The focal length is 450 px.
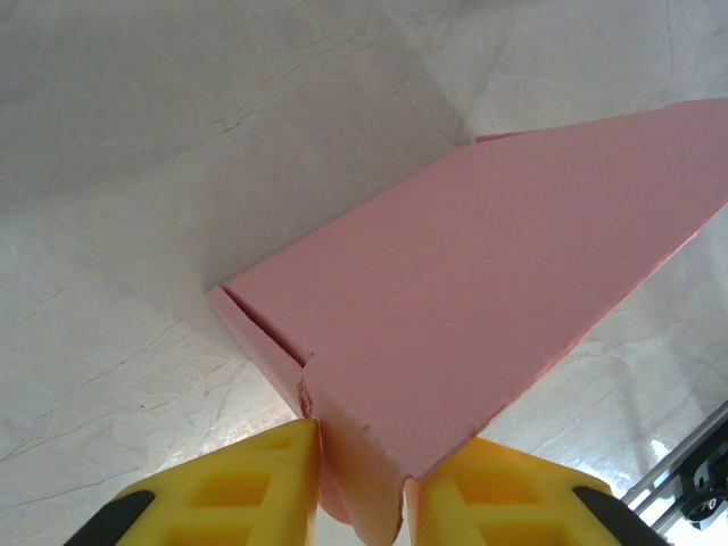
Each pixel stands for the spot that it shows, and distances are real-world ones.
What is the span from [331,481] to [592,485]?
0.05 m

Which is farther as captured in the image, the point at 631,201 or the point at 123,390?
the point at 123,390

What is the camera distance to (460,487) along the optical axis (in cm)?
6.7

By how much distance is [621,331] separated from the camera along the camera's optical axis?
1.022 feet

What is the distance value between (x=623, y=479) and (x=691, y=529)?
0.435 ft

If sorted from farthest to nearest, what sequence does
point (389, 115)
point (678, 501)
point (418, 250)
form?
point (678, 501) > point (389, 115) > point (418, 250)

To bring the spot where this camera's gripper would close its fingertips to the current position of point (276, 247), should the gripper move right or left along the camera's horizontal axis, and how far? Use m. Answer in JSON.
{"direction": "left", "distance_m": 0.036}

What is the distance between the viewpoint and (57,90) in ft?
0.50

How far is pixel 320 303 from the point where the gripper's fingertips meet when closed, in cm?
4.2

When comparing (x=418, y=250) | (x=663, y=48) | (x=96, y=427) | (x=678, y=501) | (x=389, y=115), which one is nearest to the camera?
(x=418, y=250)

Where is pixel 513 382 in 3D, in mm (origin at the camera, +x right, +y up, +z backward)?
(26, -18, -73)

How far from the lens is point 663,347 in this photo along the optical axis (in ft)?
1.11

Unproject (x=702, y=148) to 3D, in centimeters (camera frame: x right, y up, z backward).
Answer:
(9.1, 3.3, -11.6)

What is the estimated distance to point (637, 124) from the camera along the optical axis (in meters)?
0.14

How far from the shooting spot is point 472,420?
0.228 ft

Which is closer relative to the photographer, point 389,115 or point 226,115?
point 226,115

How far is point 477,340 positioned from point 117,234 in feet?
0.47

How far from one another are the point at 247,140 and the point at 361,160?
53 mm

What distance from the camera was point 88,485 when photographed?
173mm

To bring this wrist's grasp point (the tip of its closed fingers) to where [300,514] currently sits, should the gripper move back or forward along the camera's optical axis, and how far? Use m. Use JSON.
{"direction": "back", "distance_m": 0.025}

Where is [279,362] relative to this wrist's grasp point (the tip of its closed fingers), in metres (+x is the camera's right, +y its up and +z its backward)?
(-0.020, 0.014, -0.015)

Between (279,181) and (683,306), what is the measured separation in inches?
12.99

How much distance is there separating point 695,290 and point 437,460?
0.38m

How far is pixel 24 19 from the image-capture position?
0.15 meters

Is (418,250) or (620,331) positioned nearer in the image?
(418,250)

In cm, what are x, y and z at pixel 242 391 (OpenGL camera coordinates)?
(-5.0, -5.1, -19.6)

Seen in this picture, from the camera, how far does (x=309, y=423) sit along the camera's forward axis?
86mm
